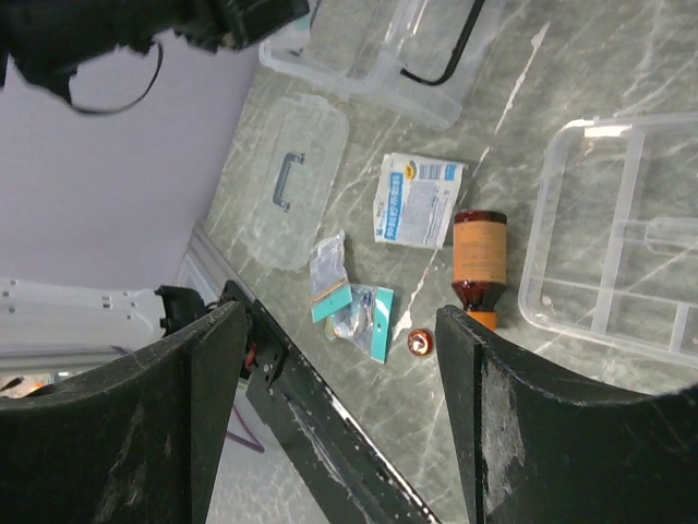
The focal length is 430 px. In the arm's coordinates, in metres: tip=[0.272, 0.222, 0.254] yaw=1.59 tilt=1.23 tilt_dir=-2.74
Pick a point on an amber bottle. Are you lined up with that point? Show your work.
Amber bottle: at (478, 284)
Going straight down, the gripper lands at: (591, 323)
Gap right in the picture ≈ -0.069 m
Gap up in the picture ≈ 0.032 m
Picture right, in the arm's axes = (cos(yaw), sin(yaw)) = (cos(1.59), sin(1.59)) = (-0.019, 1.000)
Picture up, in the arm's axes = (-sin(yaw), cos(yaw)) = (-1.000, -0.019)
Move = gap right · picture right + gap up · picture up = -0.069 · (-0.019, 1.000) + 0.032 · (-1.000, -0.019) = (-0.031, -0.070) m
Goal = tip + move = (0.272, 0.222) + (-0.031, -0.070) = (0.241, 0.152) m
Length of the move = √((-0.031)² + (-0.070)²) = 0.077 m
Lined up (within 0.02 m)? 0.077 ≥ 0.02, so no
